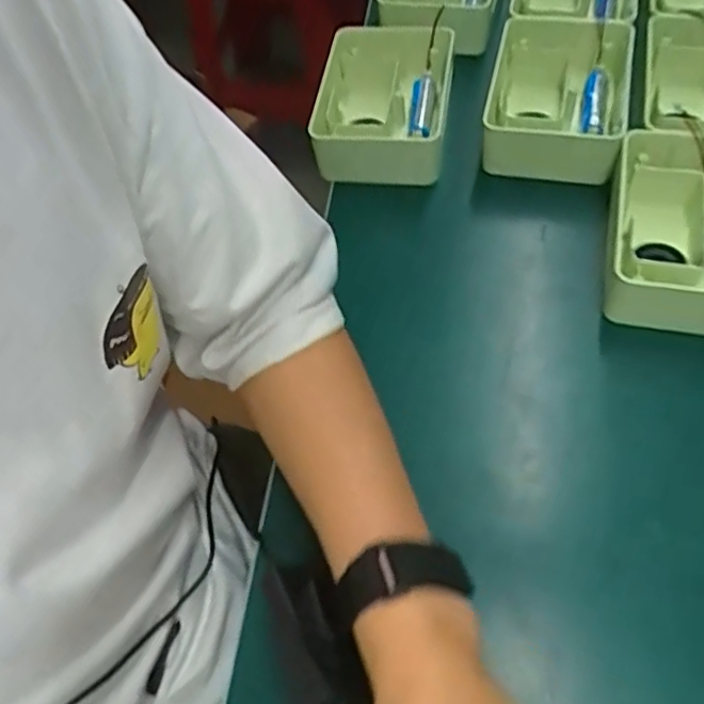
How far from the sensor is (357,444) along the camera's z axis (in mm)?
358

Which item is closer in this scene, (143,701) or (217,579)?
(143,701)

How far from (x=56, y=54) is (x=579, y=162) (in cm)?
36.9

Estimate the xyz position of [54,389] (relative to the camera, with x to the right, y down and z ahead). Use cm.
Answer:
(-11.9, 1.5, 27.0)

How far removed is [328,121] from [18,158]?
14.14 inches

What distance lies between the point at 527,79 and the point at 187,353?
403 millimetres

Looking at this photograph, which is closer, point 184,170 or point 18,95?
point 18,95

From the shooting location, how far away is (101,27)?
10.60 inches

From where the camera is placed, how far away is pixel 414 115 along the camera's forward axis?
1.909ft

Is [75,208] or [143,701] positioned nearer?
[75,208]

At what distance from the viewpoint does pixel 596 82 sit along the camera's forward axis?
1.832ft

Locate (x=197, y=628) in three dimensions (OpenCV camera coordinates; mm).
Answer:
(-103, 185, 451)

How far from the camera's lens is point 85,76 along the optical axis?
25.9 cm

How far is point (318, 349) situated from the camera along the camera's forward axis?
38.6 centimetres

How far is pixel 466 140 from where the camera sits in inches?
22.50

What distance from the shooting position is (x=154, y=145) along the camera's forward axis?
1.015 ft

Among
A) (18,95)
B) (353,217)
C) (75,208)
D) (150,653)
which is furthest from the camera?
(353,217)

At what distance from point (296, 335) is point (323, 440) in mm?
60

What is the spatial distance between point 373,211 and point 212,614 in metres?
0.341

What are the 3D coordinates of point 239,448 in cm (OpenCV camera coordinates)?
(-10.1, 8.7, 60.4)

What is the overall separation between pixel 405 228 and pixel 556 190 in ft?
0.409

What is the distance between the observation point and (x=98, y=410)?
305mm

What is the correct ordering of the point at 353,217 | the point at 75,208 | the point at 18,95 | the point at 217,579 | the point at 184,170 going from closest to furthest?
the point at 18,95 < the point at 75,208 < the point at 184,170 < the point at 217,579 < the point at 353,217
